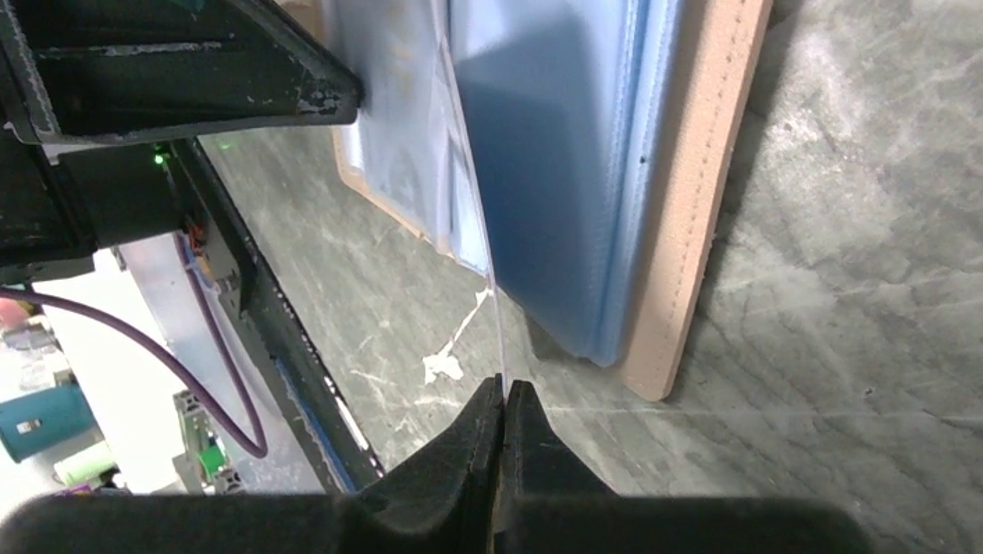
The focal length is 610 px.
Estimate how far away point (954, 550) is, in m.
0.107
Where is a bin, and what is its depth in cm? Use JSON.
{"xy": [42, 416], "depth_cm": 227.8}
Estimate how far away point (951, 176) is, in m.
0.088
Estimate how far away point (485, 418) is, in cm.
11.3
